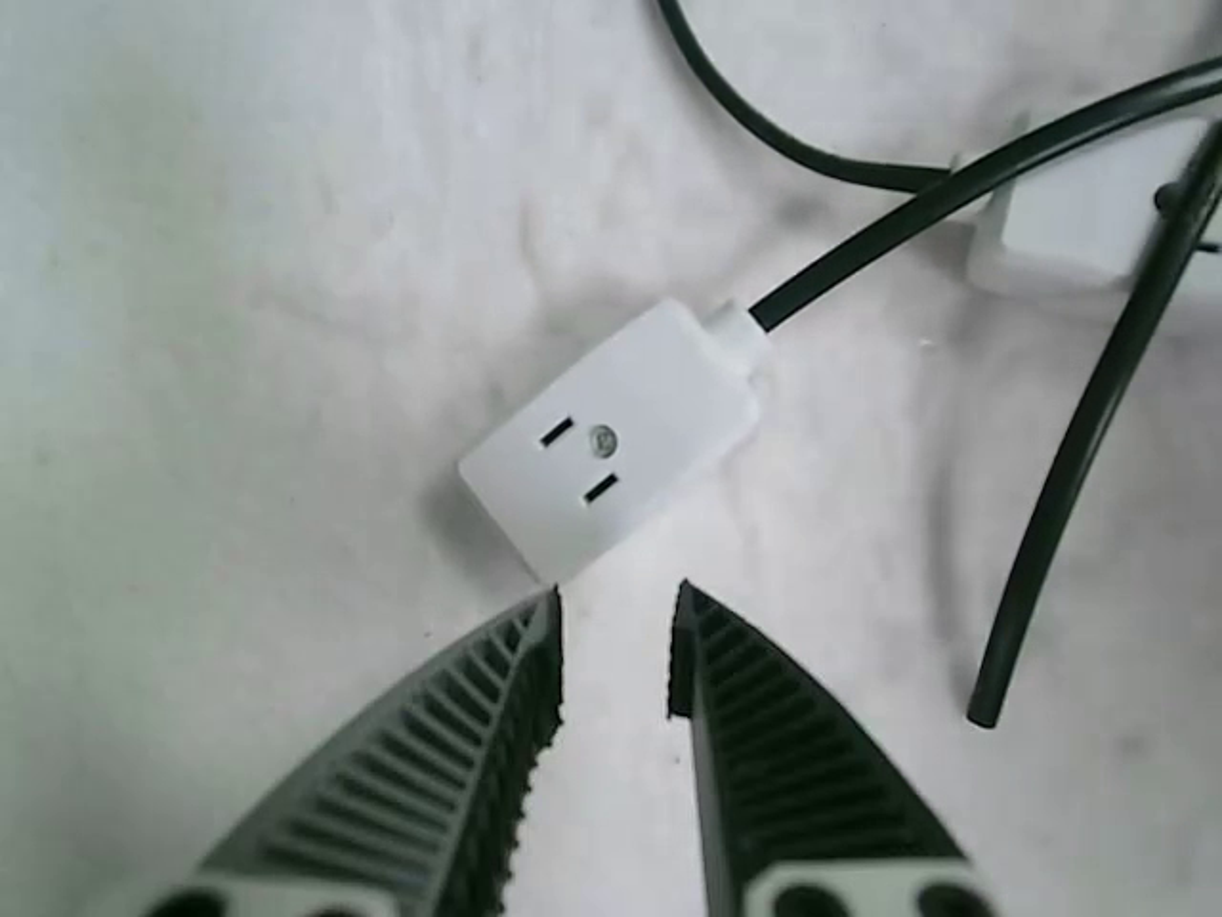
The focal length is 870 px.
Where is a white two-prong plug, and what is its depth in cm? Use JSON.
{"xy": [646, 411], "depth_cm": 12.7}
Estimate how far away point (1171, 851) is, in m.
0.141
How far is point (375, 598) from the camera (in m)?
0.152
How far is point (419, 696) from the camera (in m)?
0.103
